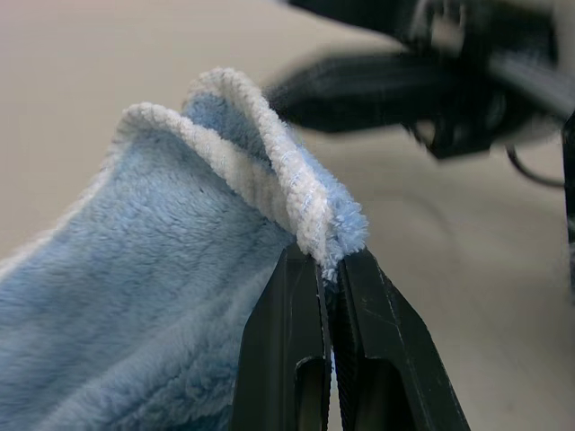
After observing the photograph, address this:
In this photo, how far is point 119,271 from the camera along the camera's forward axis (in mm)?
121

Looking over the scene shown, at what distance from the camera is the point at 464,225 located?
0.243m

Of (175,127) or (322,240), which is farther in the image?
(175,127)

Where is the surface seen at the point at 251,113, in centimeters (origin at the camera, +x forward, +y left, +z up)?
(11.4, 1.2, 3.3)

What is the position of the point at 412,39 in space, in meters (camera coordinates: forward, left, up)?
(0.137, -0.049, 0.070)

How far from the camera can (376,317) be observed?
2.57 inches

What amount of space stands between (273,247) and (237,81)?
0.058 meters

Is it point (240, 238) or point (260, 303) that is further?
point (240, 238)

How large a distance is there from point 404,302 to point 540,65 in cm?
9.9

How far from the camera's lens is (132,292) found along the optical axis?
4.76 inches

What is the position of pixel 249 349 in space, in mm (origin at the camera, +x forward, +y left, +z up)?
(61, 7, -23)

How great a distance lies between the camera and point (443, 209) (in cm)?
25.0

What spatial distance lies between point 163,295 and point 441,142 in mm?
117

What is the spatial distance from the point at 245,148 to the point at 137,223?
0.046m

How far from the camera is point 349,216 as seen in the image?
0.080 m

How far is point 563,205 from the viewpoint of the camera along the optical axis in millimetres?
269

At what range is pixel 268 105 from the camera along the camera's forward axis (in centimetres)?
11.7

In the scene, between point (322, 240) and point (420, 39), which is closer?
point (322, 240)

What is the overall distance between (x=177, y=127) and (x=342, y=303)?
0.268 feet

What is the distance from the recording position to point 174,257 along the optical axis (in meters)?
0.121

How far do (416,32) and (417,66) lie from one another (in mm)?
18
